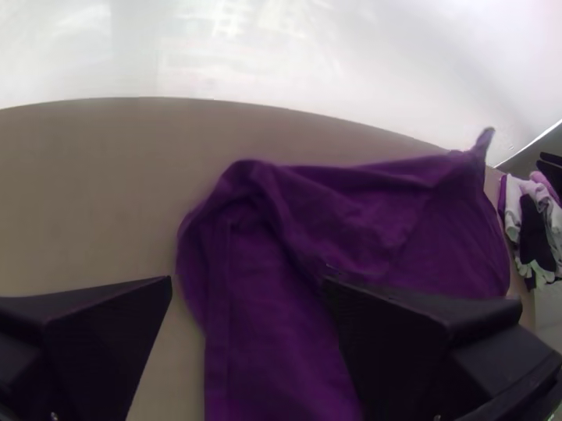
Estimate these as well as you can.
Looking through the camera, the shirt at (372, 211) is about 292 mm away.
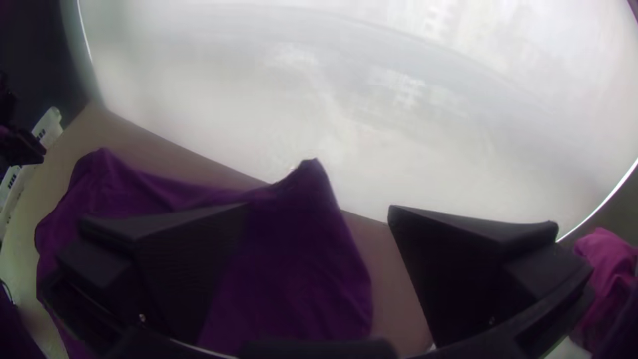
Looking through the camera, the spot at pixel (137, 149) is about 337 mm away.
